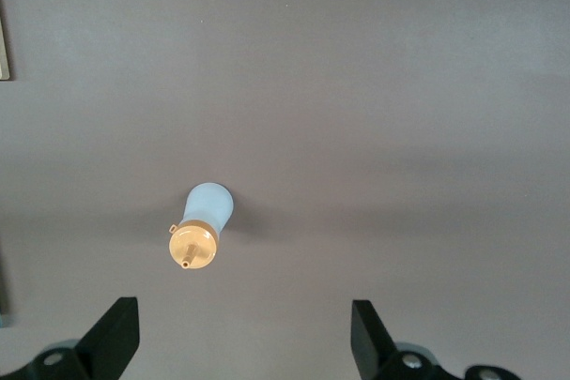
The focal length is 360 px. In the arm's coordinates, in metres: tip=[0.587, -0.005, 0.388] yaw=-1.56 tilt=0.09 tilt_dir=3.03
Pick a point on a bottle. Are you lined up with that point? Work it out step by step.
Bottle: pixel (198, 229)
Where the gripper would land: (264, 161)
Offset right in the image ≈ -0.072 m
Offset up in the image ≈ -0.049 m
Image right, in the arm's axes = (cos(yaw), sin(yaw)) = (cos(-1.56), sin(-1.56)) = (0.011, -1.000)
Image up, in the arm's axes = (-sin(yaw), cos(yaw)) = (1.000, 0.011)
Move = offset right × image right + offset up × image up = -0.072 × (0.011, -1.000) + (-0.049) × (1.000, 0.011) = (-0.050, 0.071) m
Goal = tip + move = (0.587, -0.005) + (-0.050, 0.071) = (0.537, 0.066) m
Length of the move = √((-0.050)² + 0.071²) = 0.087 m
Lined up (within 0.02 m)? 0.087 ≥ 0.02, so no
